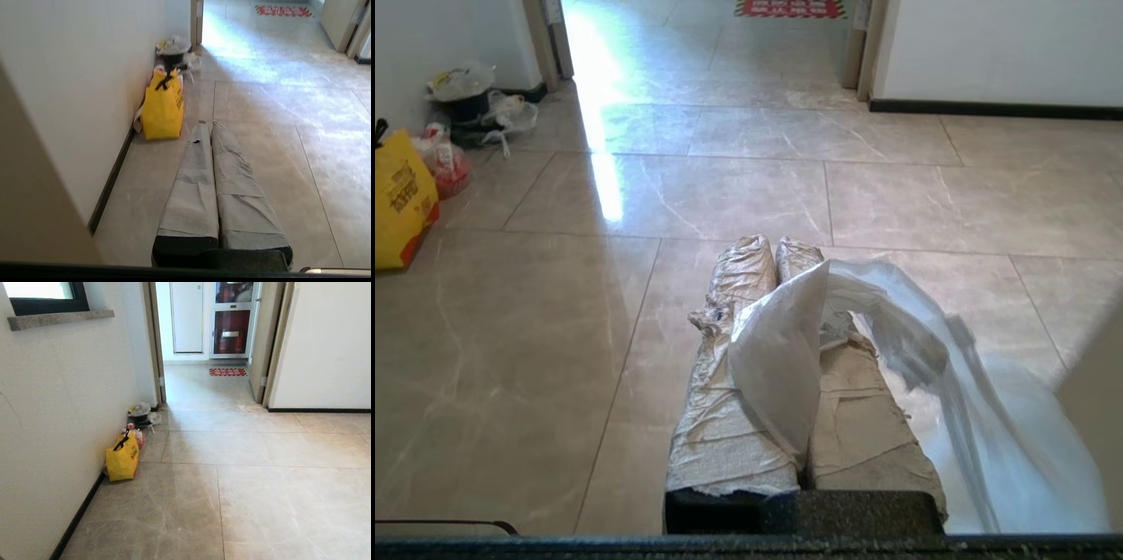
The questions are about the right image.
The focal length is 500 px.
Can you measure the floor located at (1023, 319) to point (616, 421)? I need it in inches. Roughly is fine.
Somewhere around 33 inches.
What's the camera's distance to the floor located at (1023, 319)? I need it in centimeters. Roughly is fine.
The depth is 105 centimeters.
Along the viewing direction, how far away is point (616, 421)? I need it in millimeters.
Approximately 843 millimeters.
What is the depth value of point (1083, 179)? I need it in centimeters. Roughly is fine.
148 centimeters.
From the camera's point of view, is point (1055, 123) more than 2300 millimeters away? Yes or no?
no
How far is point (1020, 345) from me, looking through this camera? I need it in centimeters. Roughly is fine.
100 centimeters, roughly.
